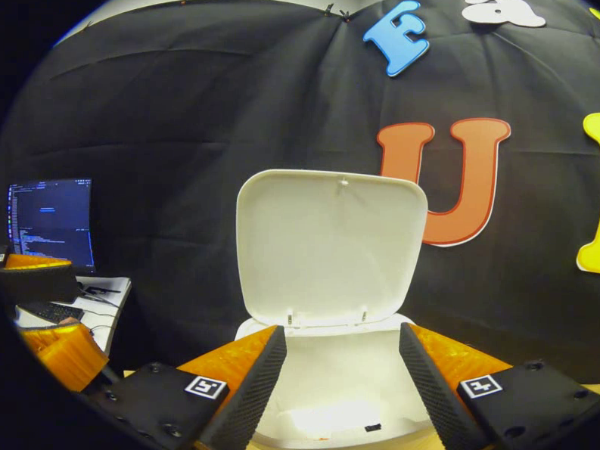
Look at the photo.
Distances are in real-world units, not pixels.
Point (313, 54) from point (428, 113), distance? 56.6 cm
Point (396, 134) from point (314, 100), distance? 34.7 cm
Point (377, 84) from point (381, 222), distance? 60.2 cm
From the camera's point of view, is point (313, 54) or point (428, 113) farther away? Point (313, 54)
